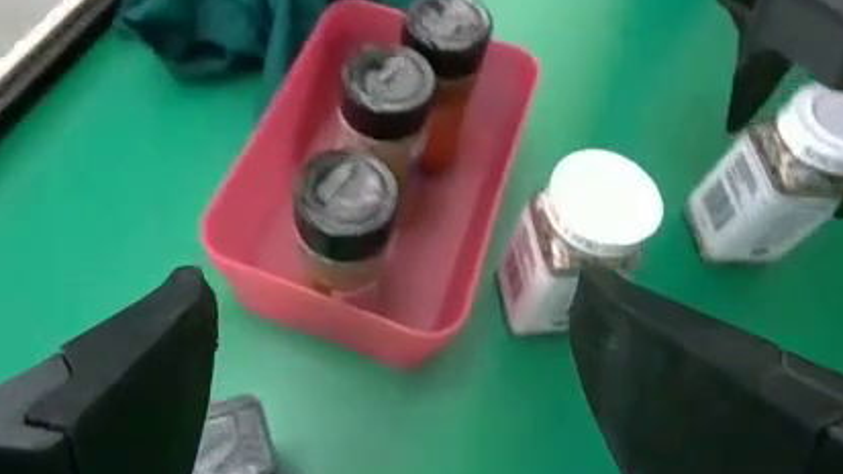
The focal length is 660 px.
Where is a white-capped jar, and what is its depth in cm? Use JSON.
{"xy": [770, 191], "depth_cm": 31.8}
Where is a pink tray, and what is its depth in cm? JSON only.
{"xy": [399, 329], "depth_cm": 28.3}
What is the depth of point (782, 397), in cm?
6.3
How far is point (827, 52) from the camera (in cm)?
22.8
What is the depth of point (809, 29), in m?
0.231
